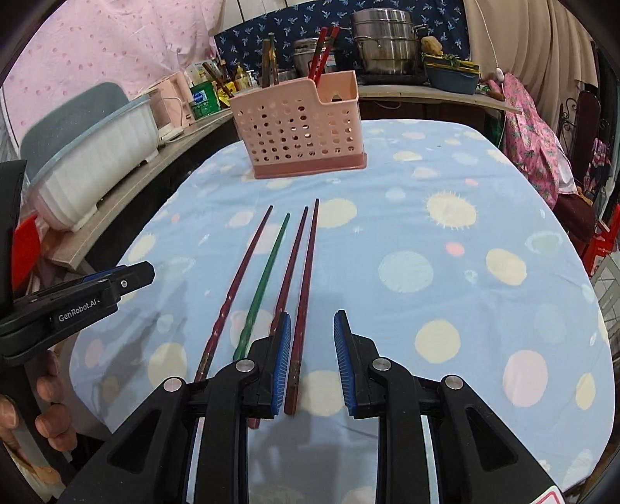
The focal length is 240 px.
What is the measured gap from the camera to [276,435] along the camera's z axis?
0.13 metres

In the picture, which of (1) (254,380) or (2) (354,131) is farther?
(2) (354,131)

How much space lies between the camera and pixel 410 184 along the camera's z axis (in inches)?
11.02

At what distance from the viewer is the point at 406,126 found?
44.2 centimetres

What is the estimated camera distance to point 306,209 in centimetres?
28.4

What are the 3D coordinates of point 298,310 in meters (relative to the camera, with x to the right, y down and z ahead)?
(-0.011, 0.041, 0.195)

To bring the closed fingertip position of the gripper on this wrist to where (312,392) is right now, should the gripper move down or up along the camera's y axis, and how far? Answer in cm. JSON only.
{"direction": "down", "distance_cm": 5.4}

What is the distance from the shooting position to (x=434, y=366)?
0.14 m

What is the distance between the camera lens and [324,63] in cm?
23.8

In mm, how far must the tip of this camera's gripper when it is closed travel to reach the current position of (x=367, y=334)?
60

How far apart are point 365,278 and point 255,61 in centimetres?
151.7

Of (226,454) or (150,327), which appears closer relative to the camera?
(226,454)

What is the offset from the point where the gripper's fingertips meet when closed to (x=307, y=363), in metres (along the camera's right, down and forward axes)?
(-0.004, 0.038, 0.034)

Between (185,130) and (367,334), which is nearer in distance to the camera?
(367,334)

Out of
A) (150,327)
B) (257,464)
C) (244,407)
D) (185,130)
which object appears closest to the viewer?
(244,407)

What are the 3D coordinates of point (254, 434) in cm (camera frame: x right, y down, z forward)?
(-3.9, 12.0, 13.1)

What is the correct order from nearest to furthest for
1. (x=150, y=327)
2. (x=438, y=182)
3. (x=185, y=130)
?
1. (x=150, y=327)
2. (x=438, y=182)
3. (x=185, y=130)

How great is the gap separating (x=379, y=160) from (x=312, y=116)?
4.89 inches

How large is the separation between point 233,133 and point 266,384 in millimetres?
961

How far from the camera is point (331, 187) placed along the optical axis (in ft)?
1.01

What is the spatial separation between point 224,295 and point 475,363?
0.23 metres

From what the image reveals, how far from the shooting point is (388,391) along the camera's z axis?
63 millimetres

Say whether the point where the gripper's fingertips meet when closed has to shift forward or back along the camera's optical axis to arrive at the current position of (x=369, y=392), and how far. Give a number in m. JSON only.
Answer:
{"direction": "back", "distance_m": 0.063}

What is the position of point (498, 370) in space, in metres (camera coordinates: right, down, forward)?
(0.134, 0.079, 0.120)

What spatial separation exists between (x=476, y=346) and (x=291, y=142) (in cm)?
33.1

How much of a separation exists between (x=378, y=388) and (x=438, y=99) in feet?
3.12

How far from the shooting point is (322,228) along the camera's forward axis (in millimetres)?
258
